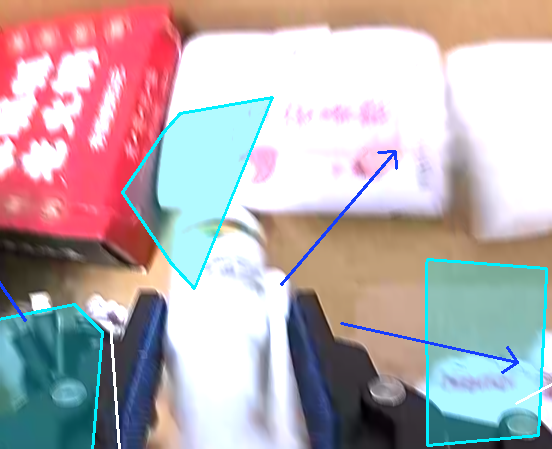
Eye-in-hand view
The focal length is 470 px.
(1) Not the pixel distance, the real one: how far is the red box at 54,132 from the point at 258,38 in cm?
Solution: 8.8
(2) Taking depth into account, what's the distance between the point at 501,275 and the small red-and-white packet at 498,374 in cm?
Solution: 3.4
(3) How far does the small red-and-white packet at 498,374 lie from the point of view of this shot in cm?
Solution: 13.5
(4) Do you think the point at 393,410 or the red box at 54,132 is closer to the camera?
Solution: point at 393,410
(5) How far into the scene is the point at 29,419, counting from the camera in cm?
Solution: 6.6
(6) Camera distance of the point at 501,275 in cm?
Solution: 14.7
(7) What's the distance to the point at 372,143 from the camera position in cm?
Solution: 15.5
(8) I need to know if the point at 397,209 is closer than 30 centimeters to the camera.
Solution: yes
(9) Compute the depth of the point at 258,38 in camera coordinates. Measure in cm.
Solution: 17.4
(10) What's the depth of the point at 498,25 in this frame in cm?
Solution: 15.7
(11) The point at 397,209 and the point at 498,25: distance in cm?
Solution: 8.7
